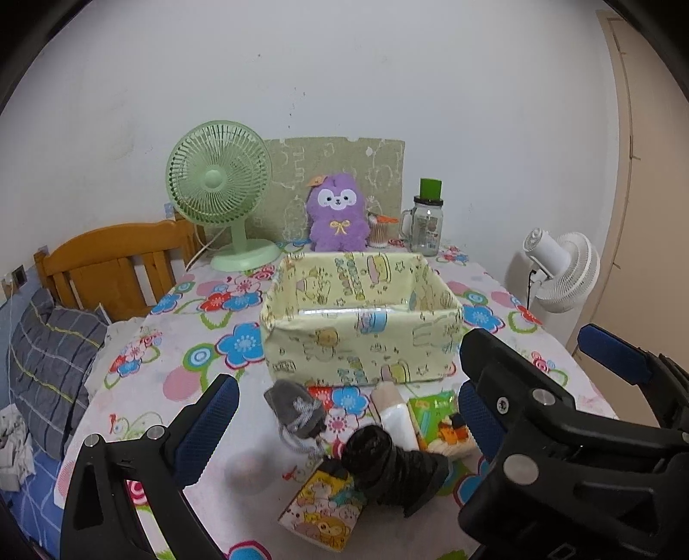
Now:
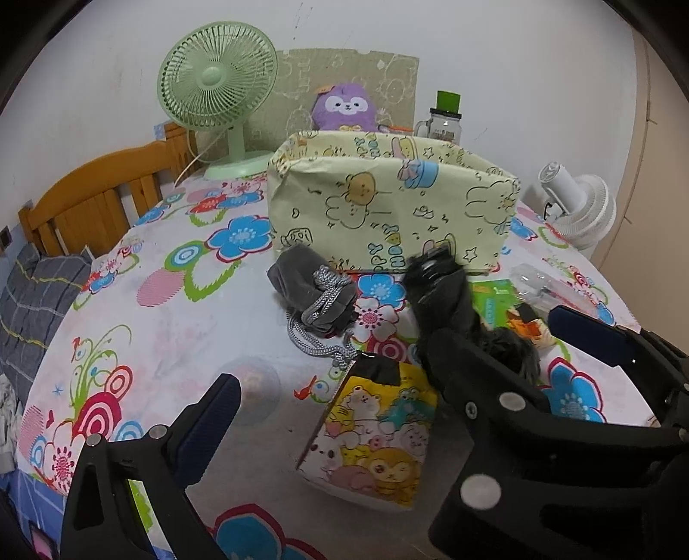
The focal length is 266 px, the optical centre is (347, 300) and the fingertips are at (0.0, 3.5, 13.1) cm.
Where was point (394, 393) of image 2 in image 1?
[341, 484]
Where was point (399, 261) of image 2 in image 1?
[362, 379]
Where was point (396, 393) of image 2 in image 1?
[342, 484]
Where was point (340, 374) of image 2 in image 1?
[312, 465]
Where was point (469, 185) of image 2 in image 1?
[414, 325]
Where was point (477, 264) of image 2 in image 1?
[430, 375]
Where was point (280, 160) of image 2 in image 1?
[267, 317]
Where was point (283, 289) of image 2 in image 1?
[274, 409]
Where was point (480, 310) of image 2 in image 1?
[417, 422]
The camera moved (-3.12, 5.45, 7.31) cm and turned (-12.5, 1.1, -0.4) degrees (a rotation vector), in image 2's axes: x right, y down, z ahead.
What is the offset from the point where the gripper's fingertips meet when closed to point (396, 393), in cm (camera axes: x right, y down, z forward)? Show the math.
Same point in image 1: (342, 484)
Lens distortion: too large to triangulate
Depth ≈ 11.7 cm
Right of the camera ≈ 2.3 cm
Down from the camera ≈ 4.3 cm
From the fingertips = (right, down, depth) - fingertips = (2.3, 4.3, 11.7) - (0.0, 3.5, 13.1) = (2.3, 0.8, -1.4) cm
Between the fingers? maybe
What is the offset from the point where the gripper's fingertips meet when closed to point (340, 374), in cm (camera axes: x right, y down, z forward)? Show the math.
Same point in image 1: (312, 465)
Lens distortion: too large to triangulate
Depth ≈ 15.4 cm
Right of the camera = (x - centre x) * depth / focal length = (340 - 347) * 15.4 / 266 = -0.4 cm
Down from the camera = (y - centre y) * depth / focal length = (374 - 300) * 15.4 / 266 = 4.3 cm
From the fingertips = (right, down, depth) - fingertips = (-0.4, 4.3, 15.4) - (0.0, 3.5, 13.1) = (-0.4, 0.8, 2.3) cm
Between the fingers? no
